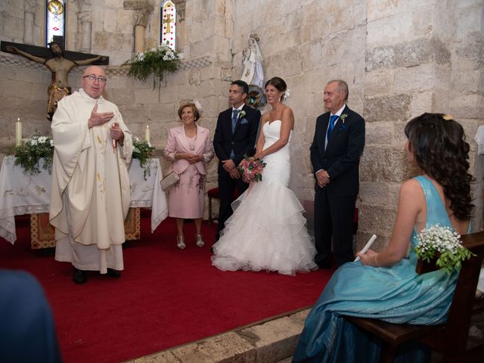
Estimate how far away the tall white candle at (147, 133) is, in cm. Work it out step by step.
Endpoints: (147, 125), (147, 142)
Real span ≈ 21.2 cm
Apparent span = 142 - 125 = 17 px
Focal length ≈ 400 px
Depth = focal length × real span / apparent span = 400 × 21.2 / 17 = 498.8 cm
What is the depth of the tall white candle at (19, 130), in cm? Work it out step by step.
Endpoints: (18, 117), (18, 145)
Real span ≈ 31.6 cm
Apparent span = 145 - 117 = 28 px
Depth = focal length × real span / apparent span = 400 × 31.6 / 28 = 451.4 cm
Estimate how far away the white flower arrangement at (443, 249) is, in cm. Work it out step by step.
Endpoints: (418, 233), (459, 270)
Real span ≈ 22.9 cm
Apparent span = √((459 - 418)² + (270 - 233)²) = 55 px
Depth = focal length × real span / apparent span = 400 × 22.9 / 55 = 166.5 cm
